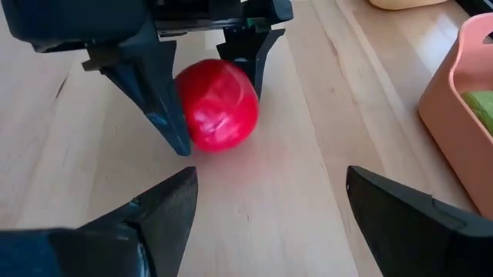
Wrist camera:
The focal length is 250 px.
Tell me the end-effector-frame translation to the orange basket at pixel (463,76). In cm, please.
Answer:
right by 18.8 cm, up by 2.9 cm, forward by 13.9 cm
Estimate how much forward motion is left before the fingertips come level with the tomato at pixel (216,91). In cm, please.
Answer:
about 7.4 cm
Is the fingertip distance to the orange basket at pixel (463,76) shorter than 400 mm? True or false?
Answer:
true
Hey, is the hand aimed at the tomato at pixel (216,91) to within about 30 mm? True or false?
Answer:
false
